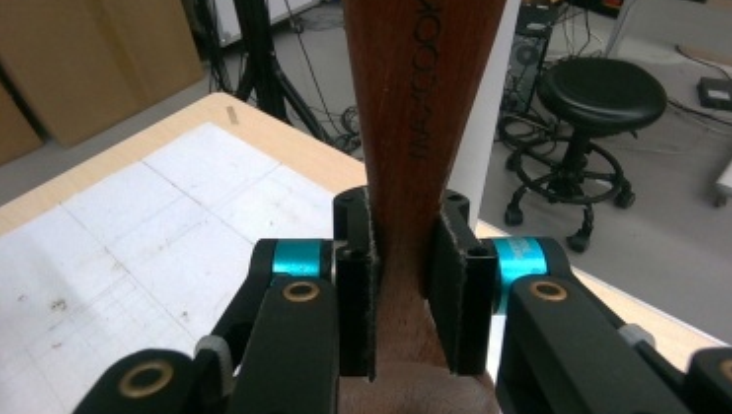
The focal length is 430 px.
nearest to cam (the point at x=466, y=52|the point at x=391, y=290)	The point at x=466, y=52
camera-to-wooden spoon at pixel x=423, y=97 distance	6.9 cm
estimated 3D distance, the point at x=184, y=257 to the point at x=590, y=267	118.6 cm
